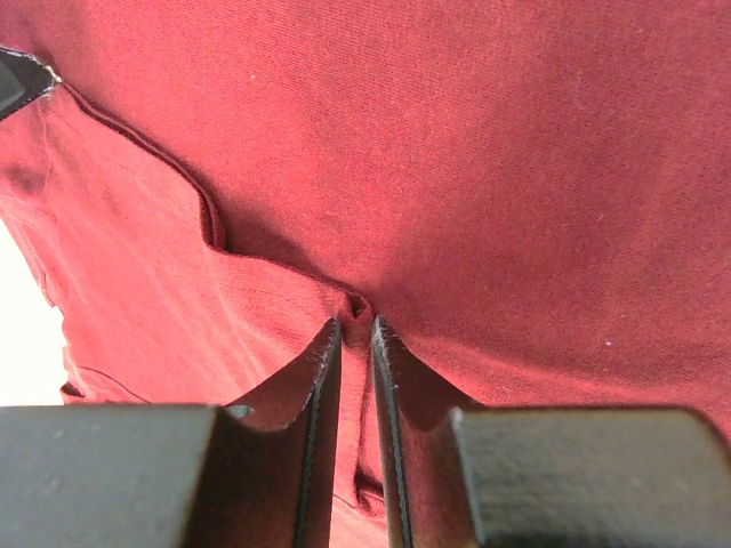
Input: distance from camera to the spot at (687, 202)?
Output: 89 mm.
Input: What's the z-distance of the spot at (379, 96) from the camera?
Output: 113 mm.
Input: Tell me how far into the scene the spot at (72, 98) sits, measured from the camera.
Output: 178 mm.
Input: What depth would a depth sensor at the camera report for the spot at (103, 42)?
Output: 159 mm.
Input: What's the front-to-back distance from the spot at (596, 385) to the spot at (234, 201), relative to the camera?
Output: 42 mm.
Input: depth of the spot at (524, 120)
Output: 98 mm.
